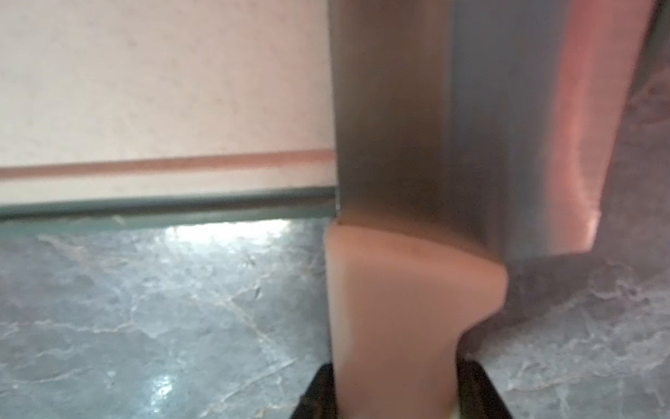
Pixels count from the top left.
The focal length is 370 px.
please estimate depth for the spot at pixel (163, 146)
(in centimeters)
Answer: roughly 7.6cm
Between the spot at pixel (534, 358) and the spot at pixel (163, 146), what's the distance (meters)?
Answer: roughly 0.102m
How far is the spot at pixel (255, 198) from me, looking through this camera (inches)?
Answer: roughly 3.2in
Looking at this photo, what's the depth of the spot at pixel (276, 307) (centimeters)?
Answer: roughly 9.7cm
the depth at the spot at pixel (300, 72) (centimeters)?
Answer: roughly 6.4cm
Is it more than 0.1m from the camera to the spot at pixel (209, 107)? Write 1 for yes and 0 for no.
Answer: 0
